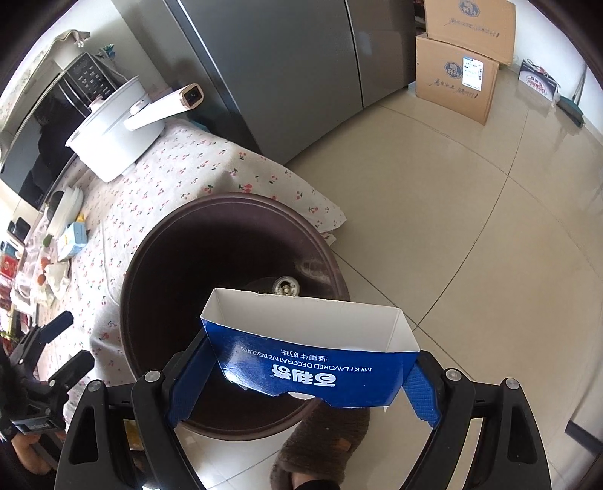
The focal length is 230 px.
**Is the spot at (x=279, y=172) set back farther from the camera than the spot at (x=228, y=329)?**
yes

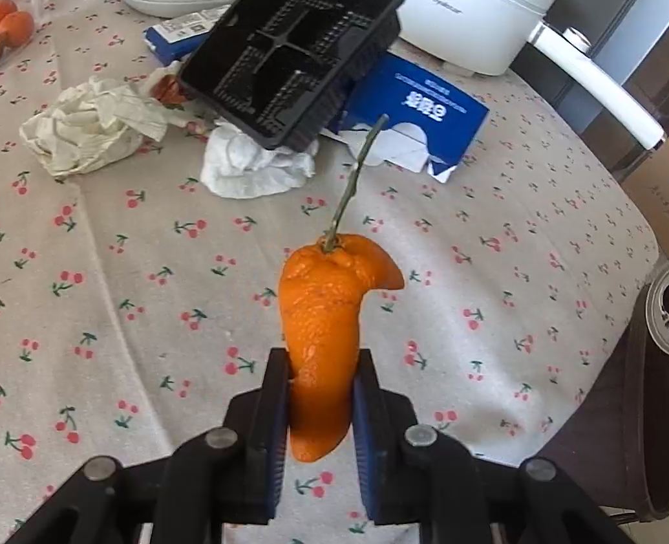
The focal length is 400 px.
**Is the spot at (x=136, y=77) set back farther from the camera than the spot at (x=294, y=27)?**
yes

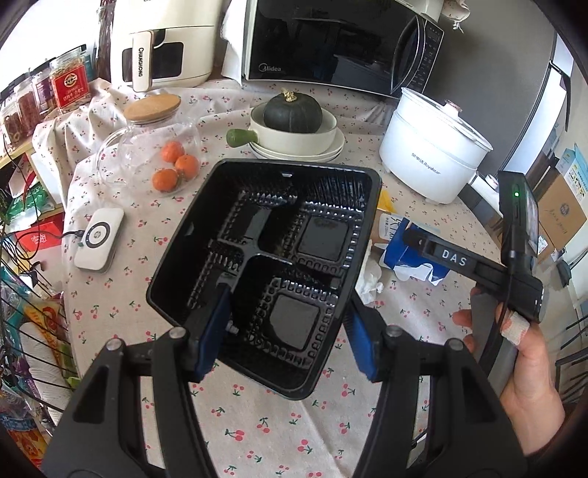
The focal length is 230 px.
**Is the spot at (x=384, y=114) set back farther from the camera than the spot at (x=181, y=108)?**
yes

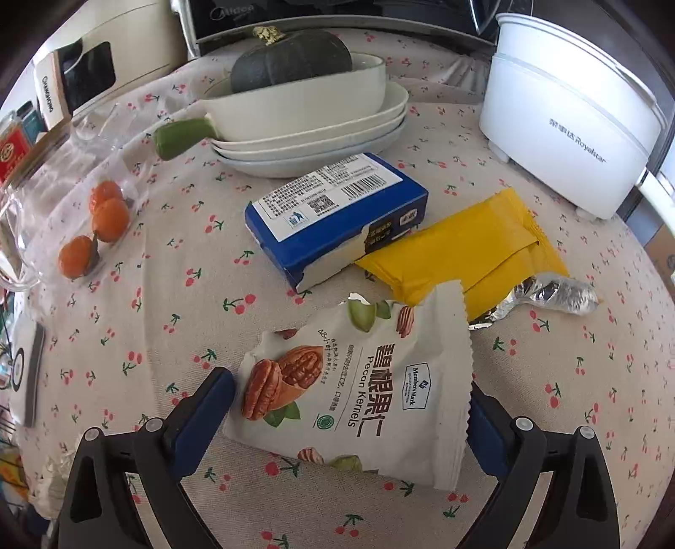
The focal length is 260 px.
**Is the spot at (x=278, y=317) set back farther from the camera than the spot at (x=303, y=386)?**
yes

